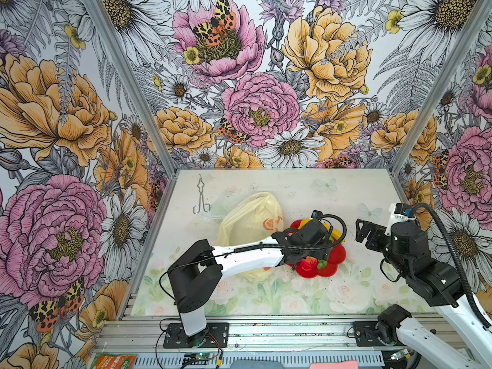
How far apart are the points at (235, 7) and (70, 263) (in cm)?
91.3
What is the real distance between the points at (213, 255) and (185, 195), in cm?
72.5
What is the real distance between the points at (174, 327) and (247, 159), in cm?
79.4
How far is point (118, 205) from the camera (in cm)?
85.2
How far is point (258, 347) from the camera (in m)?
0.744
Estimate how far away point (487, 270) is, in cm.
74.4
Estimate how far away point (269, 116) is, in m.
1.037
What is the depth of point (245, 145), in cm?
115.7
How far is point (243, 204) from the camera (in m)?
0.966
